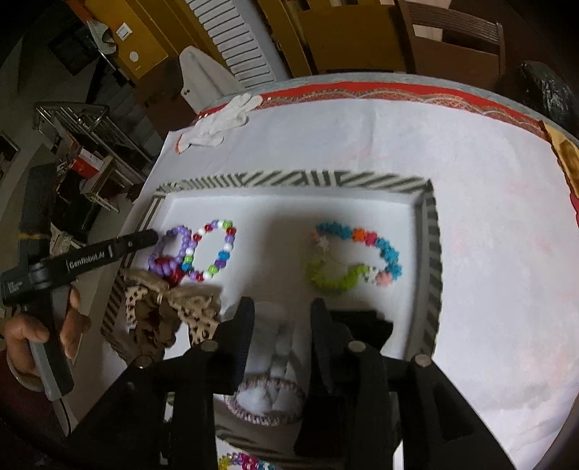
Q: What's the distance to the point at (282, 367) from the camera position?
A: around 14.1 cm
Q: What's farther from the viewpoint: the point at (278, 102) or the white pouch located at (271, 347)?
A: the point at (278, 102)
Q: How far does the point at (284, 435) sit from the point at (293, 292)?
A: around 12.4 cm
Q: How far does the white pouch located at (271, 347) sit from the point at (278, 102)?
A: around 38.0 cm
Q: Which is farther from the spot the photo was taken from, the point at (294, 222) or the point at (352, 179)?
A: the point at (294, 222)
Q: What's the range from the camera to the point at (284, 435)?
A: around 12.8 cm
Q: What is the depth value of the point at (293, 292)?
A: around 18.0 cm
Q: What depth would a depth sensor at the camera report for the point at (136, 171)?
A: around 182.9 cm
